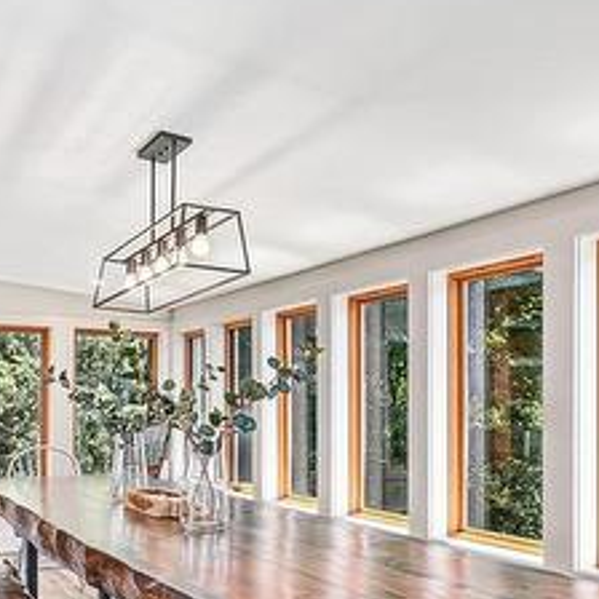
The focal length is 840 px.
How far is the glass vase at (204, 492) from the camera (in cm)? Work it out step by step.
Edge pixels: (212, 452), (202, 533)
Physical size ≈ 26.4 cm
Apparent size = √((212 − 202)² + (533 − 452)²) = 82 px
Depth = focal length × physical size ÷ apparent size = 840 × 26.4 ÷ 82 = 270.4 cm
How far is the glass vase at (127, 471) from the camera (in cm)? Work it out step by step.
Edge pixels: (120, 433), (124, 500)
Physical size ≈ 28.3 cm
Apparent size = √((124 − 120)² + (500 − 433)²) = 67 px
Depth = focal length × physical size ÷ apparent size = 840 × 28.3 ÷ 67 = 354.8 cm
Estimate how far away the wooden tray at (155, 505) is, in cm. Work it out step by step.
Edge pixels: (125, 501), (185, 505)
Physical size ≈ 21.7 cm
Apparent size = √((185 − 125)² + (505 − 501)²) = 60 px
Depth = focal length × physical size ÷ apparent size = 840 × 21.7 ÷ 60 = 303.8 cm
